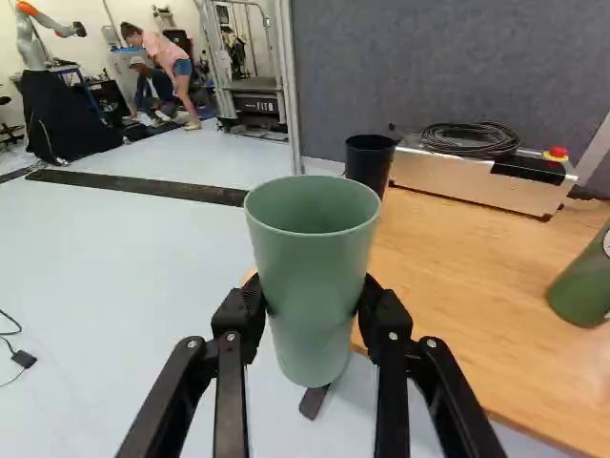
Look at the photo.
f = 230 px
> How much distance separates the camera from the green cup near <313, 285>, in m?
About 0.119 m from the camera.
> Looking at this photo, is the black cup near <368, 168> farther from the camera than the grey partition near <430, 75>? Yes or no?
No
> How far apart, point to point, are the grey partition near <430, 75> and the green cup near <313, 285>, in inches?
Straight line: 28.4 in.
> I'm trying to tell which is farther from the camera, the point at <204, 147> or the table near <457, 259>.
The point at <204, 147> is farther.
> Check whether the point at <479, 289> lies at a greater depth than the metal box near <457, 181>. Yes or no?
No
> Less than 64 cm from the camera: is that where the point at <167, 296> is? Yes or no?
No
